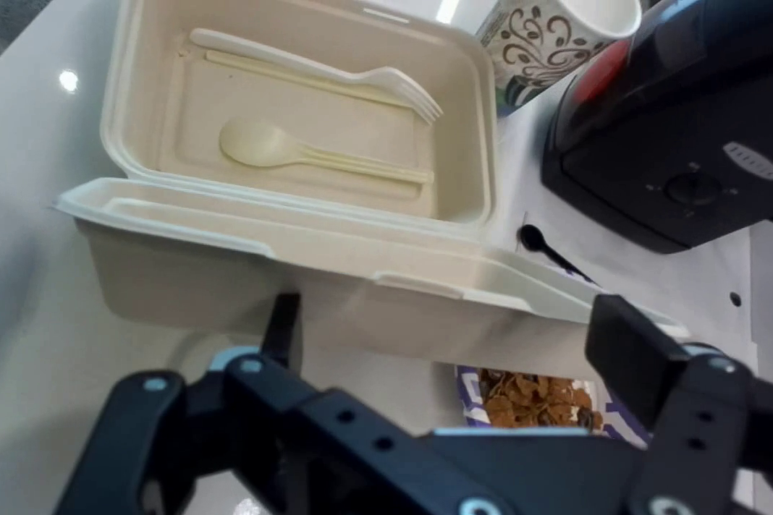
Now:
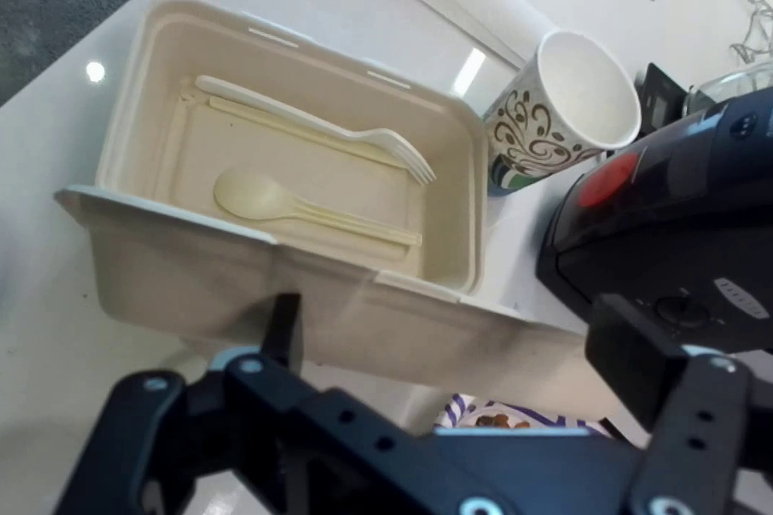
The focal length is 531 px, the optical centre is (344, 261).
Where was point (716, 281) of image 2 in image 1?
[724, 148]
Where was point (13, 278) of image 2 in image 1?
[29, 241]
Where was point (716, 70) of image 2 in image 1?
out of view
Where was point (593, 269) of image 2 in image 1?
[599, 163]
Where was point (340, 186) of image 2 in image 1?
[335, 116]
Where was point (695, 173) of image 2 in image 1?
[688, 41]
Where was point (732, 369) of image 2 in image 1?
on the gripper
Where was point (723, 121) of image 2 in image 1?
out of view
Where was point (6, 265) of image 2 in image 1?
[20, 228]
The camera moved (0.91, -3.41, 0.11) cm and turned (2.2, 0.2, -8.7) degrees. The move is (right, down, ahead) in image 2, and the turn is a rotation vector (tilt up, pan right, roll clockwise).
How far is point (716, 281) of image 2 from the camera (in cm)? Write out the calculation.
In image 1: (724, 148)
Lens distortion: small
Corrected for the turn = (724, 148) rotated by (-2.2, -0.2, 8.7) degrees = (730, 227)
Parallax in y = 227 - 281 = -54 px
Pixels from centre = 227 - 261 = -34 px
Depth = (focal length * move down - pixels from centre * move ahead) / parallax = (531 * (-3.41) - (-34) * 0.11) / (-54) = (-1810.71 - (-3.74)) / (-54) = -1806.97 / (-54) = 33.5 cm
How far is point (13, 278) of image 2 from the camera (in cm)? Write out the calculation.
In image 1: (29, 241)
Lens distortion: small
Corrected for the turn = (29, 241) rotated by (-2.2, -0.2, 8.7) degrees = (32, 214)
Parallax in y = 214 - 278 = -64 px
Pixels from centre = 214 - 261 = -47 px
Depth = (focal length * move down - pixels from centre * move ahead) / parallax = (531 * (-3.41) - (-47) * 0.11) / (-64) = (-1810.71 - (-5.17)) / (-64) = -1805.54 / (-64) = 28.2 cm
